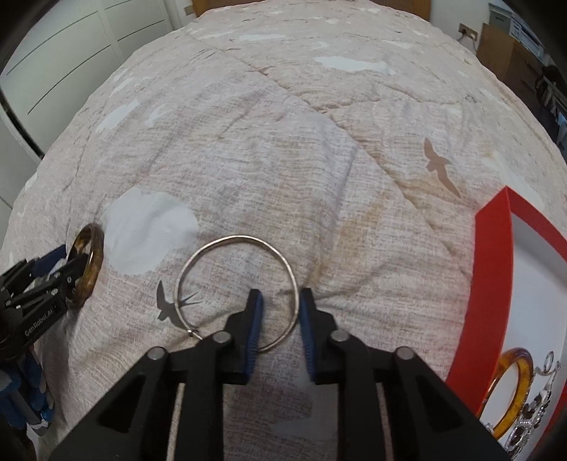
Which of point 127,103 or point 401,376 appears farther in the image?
point 127,103

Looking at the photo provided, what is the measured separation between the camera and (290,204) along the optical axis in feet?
0.402

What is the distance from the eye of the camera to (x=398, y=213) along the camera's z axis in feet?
0.369

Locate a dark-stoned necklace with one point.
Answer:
(532, 415)

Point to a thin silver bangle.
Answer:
(211, 246)

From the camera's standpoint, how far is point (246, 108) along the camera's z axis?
17.7cm

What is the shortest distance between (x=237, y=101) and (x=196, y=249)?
6.26 inches

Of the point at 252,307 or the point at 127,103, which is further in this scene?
the point at 127,103

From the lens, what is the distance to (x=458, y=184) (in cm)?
11.3

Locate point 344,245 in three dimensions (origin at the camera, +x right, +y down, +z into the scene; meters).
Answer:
(0.033, 0.004, 0.108)

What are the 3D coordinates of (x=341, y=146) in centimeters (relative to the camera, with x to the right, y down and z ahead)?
(4.3, -6.4, 13.9)

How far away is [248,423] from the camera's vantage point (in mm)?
75

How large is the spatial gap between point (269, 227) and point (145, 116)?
232 millimetres

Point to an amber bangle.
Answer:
(521,386)

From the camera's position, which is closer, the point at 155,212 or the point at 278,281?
the point at 278,281

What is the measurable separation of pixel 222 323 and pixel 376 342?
0.075m

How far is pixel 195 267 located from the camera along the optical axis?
0.112 m

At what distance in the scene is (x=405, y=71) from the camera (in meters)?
0.221

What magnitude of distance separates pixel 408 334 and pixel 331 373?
0.049m

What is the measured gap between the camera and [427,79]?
0.213 metres
